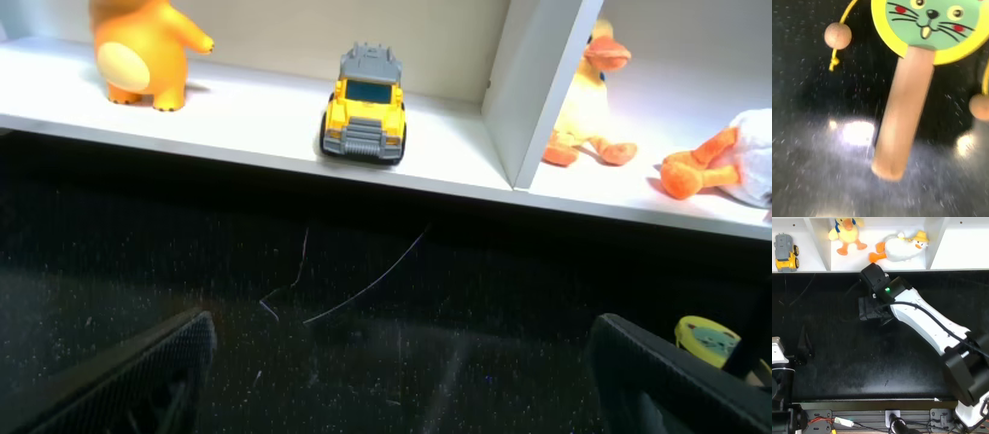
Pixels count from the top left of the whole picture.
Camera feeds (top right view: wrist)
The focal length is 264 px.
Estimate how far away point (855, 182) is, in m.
0.139
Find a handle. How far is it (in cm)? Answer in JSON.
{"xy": [902, 119], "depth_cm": 10.9}
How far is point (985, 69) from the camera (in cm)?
11.5
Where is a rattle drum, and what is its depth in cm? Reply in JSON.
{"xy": [916, 51], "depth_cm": 10.4}
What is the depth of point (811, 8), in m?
0.122
